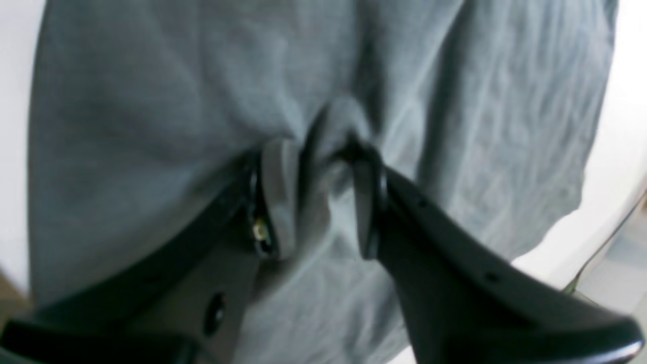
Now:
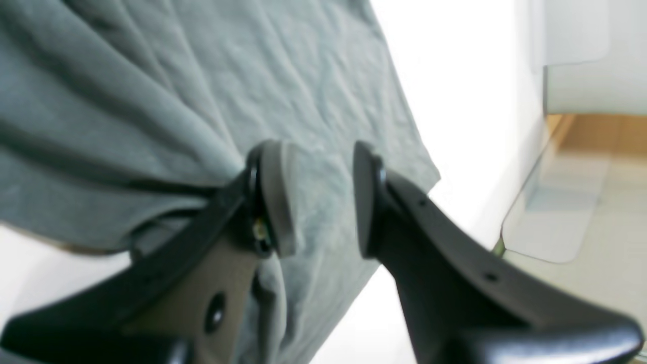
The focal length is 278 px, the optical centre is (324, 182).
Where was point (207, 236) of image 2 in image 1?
on the gripper
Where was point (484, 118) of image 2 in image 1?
[634, 155]
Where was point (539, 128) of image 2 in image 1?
out of view
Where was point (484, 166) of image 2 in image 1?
[606, 204]
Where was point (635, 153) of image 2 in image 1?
out of view
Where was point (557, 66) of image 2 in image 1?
out of view
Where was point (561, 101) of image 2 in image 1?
out of view
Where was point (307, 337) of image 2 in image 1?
hidden
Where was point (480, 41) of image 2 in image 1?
out of view
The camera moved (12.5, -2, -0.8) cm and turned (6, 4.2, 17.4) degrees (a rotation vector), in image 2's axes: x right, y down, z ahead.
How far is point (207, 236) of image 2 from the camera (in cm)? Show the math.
Match in image 1: it moves with the camera, so can't triangulate
Depth by eye ≈ 6.8 cm
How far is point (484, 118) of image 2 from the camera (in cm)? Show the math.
Match in image 1: (634, 155)
Lens distortion: too large to triangulate
Depth by eye ≈ 40.3 cm
